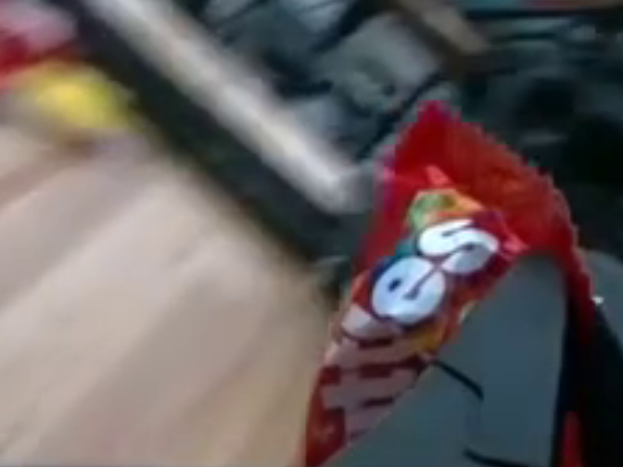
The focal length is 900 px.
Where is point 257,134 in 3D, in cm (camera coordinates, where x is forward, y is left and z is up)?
(76.6, 4.2, 8.2)

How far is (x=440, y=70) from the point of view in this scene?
1.66 m

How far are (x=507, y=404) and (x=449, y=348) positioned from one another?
11 millimetres

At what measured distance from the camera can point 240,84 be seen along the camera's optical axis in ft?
2.71

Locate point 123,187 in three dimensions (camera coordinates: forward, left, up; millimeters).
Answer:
(617, 118, 31)

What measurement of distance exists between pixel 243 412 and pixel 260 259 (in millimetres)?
150

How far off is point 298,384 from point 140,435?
5.23 inches

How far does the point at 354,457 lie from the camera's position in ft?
0.21

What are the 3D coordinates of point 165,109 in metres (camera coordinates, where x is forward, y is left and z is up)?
(0.692, 0.105, 0.092)

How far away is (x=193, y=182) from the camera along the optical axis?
677 mm

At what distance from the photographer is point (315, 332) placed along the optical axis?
2.101ft

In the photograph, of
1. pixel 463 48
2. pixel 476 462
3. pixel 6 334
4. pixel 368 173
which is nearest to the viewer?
pixel 476 462

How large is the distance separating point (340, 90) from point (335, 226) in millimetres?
2217

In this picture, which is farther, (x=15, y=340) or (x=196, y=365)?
(x=196, y=365)

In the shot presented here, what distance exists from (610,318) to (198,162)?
0.62 meters

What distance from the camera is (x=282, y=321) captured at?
62.4 centimetres

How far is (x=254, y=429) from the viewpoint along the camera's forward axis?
53.5cm

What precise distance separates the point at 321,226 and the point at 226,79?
7.04 inches

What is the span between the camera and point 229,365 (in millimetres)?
560

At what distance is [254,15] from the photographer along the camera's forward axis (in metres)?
2.92

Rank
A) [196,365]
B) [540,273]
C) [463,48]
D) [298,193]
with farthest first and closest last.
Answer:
[463,48] > [298,193] > [196,365] > [540,273]

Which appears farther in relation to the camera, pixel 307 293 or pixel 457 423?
pixel 307 293

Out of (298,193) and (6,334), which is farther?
(298,193)
